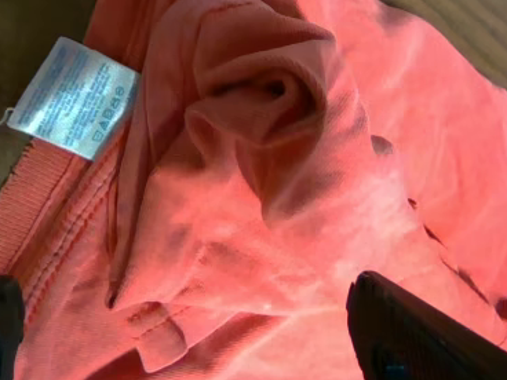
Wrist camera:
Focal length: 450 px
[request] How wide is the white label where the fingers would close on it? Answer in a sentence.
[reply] The true width of the white label is 2.9 cm.
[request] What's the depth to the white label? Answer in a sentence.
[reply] The white label appears at a camera distance of 13.8 cm.
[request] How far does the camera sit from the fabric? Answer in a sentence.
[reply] The range from the camera to the fabric is 13.7 cm.
